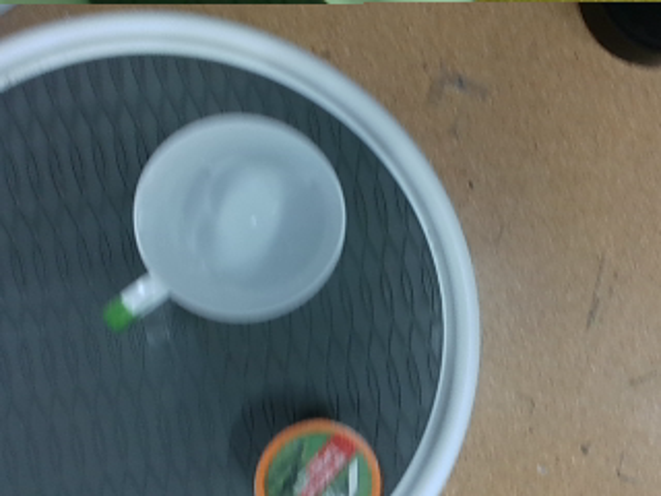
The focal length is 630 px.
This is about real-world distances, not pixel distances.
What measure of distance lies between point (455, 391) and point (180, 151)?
0.168m

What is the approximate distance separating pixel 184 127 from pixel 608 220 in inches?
13.71

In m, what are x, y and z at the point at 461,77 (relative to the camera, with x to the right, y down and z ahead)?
(0.093, -0.131, 0.489)

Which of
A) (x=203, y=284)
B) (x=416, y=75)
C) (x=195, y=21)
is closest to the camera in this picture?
(x=203, y=284)

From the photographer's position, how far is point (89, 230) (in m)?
0.297

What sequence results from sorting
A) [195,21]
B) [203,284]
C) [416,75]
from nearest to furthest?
[203,284]
[195,21]
[416,75]

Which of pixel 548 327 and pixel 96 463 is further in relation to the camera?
pixel 548 327

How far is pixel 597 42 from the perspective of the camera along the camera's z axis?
49.9 centimetres

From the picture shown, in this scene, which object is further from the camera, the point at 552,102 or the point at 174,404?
the point at 552,102

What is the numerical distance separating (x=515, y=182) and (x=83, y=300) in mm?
330

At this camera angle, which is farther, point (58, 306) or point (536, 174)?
point (536, 174)

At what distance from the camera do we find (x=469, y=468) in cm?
48.6

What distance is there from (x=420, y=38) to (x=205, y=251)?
0.283 metres

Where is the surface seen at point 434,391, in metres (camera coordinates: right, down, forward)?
(0.045, 0.070, 0.306)

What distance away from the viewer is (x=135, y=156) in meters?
0.297

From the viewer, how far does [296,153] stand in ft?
0.728

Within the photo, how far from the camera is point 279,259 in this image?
0.285 m

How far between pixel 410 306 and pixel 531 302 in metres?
0.219

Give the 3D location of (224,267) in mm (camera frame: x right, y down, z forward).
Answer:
(-53, 9, 289)

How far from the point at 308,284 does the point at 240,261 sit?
7.2 centimetres

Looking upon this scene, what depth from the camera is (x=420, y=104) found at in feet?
1.593

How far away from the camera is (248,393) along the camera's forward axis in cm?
29.9

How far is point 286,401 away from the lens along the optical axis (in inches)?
11.84
